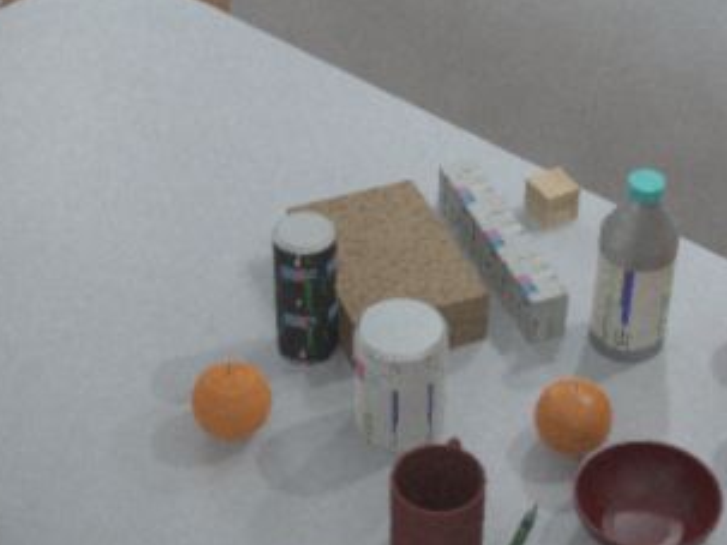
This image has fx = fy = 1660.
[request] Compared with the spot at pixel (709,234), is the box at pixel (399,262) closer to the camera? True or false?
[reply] True.
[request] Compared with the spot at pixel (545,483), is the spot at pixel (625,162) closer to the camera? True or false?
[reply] False.
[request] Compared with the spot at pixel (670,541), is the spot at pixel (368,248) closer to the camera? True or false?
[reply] False.
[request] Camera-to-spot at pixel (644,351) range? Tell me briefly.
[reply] Estimated at 1.43 m.
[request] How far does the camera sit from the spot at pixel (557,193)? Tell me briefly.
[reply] Estimated at 1.56 m.
